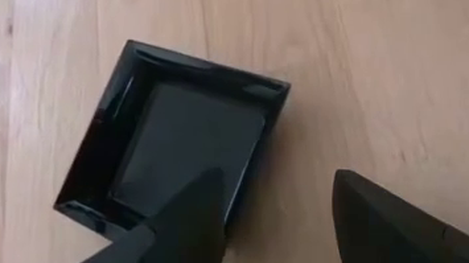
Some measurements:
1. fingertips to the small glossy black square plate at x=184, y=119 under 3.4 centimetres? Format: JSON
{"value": false}
